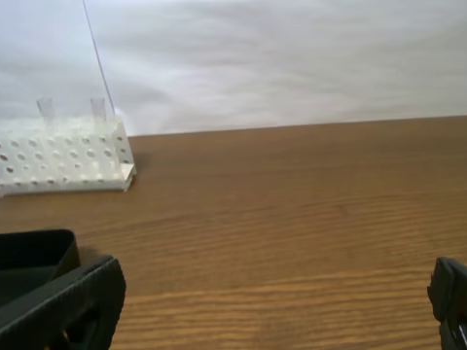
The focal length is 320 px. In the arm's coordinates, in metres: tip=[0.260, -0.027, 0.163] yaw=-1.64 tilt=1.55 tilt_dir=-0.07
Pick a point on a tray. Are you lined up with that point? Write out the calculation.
Tray: pixel (15, 258)
Spot straight below the gripper: below the picture
Error right in the picture ~ -0.270 m
Error up in the picture ~ 0.163 m
Picture right, in the arm's axes = (cos(yaw), sin(yaw)) = (cos(-1.64), sin(-1.64)) = (-0.069, -0.998)
Picture up, in the arm's axes = (-sin(yaw), cos(yaw)) = (0.998, -0.069)
Move = error right * picture right + error up * picture up = -0.270 * (-0.069, -0.998) + 0.163 * (0.998, -0.069) = (0.181, 0.258) m
Target = tip + move = (0.260, -0.027) + (0.181, 0.258) = (0.441, 0.231) m
Length of the move = sqrt(0.181**2 + 0.258**2) = 0.315 m
Lined up (within 0.02 m)? 0.315 >= 0.02, so no
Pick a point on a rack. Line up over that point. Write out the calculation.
Rack: pixel (53, 155)
Spot straight below the gripper: below the picture
Error right in the picture ~ -0.302 m
Error up in the picture ~ 0.305 m
Picture right, in the arm's axes = (cos(yaw), sin(yaw)) = (cos(-1.64), sin(-1.64)) = (-0.069, -0.998)
Picture up, in the arm's axes = (-sin(yaw), cos(yaw)) = (0.998, -0.069)
Move = error right * picture right + error up * picture up = -0.302 * (-0.069, -0.998) + 0.305 * (0.998, -0.069) = (0.325, 0.280) m
Target = tip + move = (0.260, -0.027) + (0.325, 0.280) = (0.585, 0.253) m
Length of the move = sqrt(0.325**2 + 0.280**2) = 0.429 m
Already lined up (within 0.02 m)? 0.429 >= 0.02, so no
